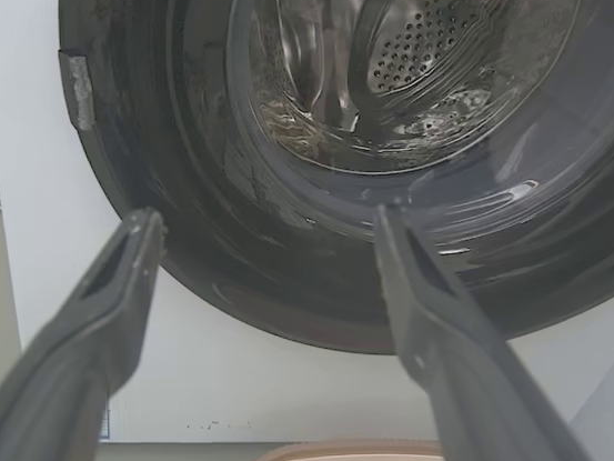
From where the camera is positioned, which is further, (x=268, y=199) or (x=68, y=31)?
(x=268, y=199)

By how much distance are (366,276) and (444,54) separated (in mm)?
187

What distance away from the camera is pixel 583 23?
0.402m

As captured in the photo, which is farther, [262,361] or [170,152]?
[262,361]

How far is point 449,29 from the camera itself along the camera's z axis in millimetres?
409

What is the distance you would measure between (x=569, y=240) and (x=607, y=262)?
0.038m

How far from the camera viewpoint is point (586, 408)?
79.2 centimetres

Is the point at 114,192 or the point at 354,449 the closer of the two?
the point at 114,192

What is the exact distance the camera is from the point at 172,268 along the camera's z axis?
0.408 meters

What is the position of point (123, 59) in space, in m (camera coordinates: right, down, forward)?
(-0.111, -0.103, 0.317)

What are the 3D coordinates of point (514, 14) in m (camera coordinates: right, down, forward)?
(0.156, -0.162, 0.405)

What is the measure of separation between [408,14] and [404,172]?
0.135 meters

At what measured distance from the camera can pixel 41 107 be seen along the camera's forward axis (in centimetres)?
35.5

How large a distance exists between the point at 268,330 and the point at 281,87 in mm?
201

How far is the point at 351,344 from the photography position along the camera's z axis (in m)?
0.483

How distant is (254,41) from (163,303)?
0.789ft

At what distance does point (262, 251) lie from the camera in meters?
0.426

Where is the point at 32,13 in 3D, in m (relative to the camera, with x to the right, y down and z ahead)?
(-0.169, -0.133, 0.317)

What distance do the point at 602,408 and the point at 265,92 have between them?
696mm

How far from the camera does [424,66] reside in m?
0.427

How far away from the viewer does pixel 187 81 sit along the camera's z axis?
13.53 inches
